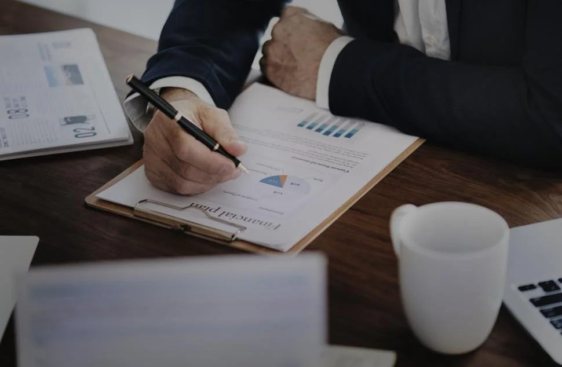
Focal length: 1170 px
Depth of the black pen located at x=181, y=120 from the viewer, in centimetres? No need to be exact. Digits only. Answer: 102
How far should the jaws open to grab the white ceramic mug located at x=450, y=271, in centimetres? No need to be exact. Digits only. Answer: 7
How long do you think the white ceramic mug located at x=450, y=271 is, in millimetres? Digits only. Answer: 105
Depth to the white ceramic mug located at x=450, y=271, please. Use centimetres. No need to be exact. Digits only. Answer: 79
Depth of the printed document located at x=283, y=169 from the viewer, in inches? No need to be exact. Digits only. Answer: 42
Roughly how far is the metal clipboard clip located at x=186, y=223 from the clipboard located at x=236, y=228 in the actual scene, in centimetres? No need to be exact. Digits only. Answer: 4
